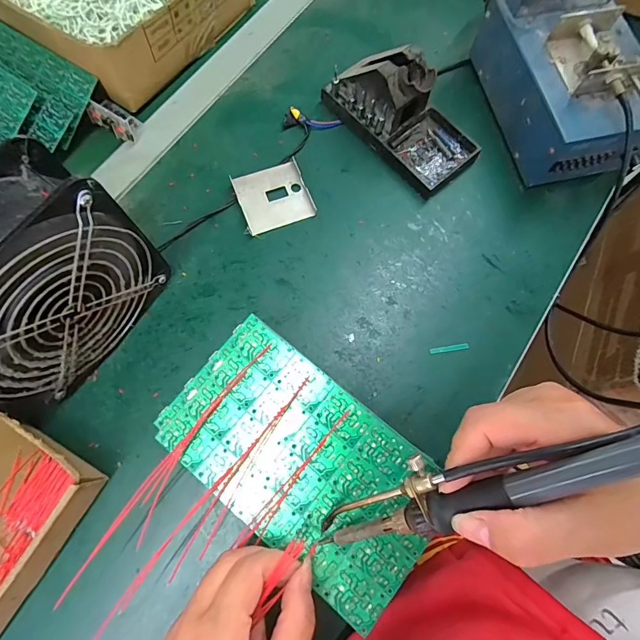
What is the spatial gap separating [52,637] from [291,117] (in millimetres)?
496

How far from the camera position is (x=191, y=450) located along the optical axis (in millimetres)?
255

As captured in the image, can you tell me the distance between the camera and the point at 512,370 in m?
0.34

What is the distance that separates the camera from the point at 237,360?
270 mm

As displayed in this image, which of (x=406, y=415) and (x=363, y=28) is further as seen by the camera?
(x=363, y=28)

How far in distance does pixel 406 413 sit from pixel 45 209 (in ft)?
0.96

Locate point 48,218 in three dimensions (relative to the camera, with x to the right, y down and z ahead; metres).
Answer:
(-0.154, -0.057, 0.221)

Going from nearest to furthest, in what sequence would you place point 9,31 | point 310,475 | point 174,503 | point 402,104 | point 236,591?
1. point 236,591
2. point 310,475
3. point 174,503
4. point 402,104
5. point 9,31

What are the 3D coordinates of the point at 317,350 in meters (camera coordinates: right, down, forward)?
(-0.003, 0.027, 0.346)

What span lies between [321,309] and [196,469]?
0.563 ft

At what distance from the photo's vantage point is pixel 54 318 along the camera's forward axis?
0.26m

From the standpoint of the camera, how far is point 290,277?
36.6 centimetres

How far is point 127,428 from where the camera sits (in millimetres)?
326

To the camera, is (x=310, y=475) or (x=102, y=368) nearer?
(x=310, y=475)

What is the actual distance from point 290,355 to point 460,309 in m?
0.18

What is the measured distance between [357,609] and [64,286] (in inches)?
10.70

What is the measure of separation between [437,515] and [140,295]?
27.6 centimetres

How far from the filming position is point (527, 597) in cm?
20.3

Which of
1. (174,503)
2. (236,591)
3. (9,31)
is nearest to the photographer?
(236,591)

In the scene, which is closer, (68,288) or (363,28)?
(68,288)

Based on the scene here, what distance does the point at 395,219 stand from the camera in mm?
386

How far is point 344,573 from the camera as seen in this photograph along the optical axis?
0.24 metres

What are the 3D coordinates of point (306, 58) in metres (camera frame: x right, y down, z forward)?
(-0.015, -0.300, 0.446)
